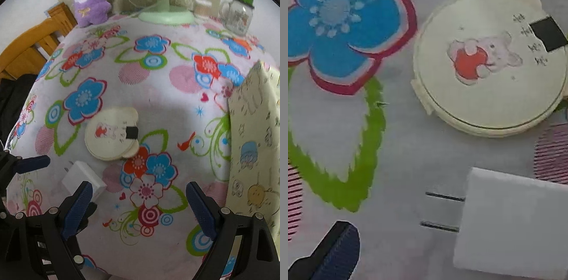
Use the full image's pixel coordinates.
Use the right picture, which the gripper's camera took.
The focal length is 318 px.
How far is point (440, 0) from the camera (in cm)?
15.4
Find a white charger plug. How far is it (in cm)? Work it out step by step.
Pixel: (520, 224)
Edges: (489, 273), (508, 173)
Size in the image = √((508 - 489)² + (273 - 173)²) = 102 px
Physical size ≈ 3.8 cm
Distance from the camera = focal length · physical size / size in the image = 318 · 3.8 / 102 = 11.8 cm
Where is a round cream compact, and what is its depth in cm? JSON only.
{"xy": [494, 66], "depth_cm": 14.1}
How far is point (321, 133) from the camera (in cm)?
13.8
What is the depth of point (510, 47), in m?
0.143
